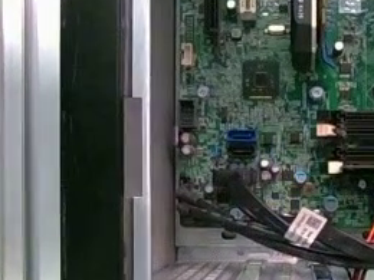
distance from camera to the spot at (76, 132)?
18.6 cm

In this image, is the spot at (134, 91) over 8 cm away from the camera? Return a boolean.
true

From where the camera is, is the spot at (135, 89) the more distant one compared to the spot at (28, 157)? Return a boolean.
false

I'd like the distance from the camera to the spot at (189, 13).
34.6 cm

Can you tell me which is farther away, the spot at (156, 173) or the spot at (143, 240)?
the spot at (156, 173)

